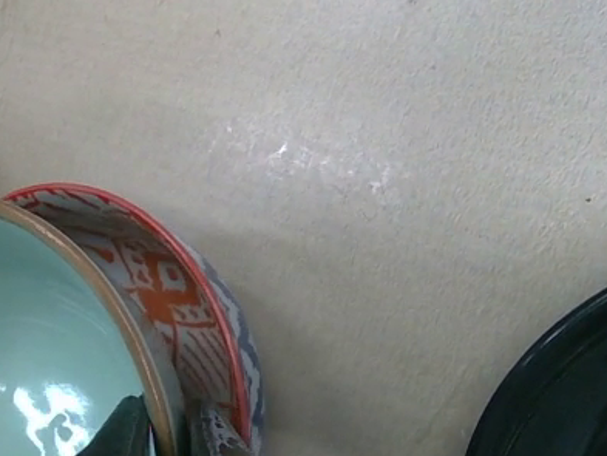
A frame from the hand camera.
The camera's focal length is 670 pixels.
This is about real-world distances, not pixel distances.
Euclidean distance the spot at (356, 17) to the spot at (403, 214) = 0.059 metres
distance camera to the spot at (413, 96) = 0.195 metres
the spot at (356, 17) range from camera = 0.202 metres
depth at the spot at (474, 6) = 0.190 metres
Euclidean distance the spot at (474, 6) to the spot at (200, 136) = 0.089 metres
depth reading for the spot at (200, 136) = 0.219 metres
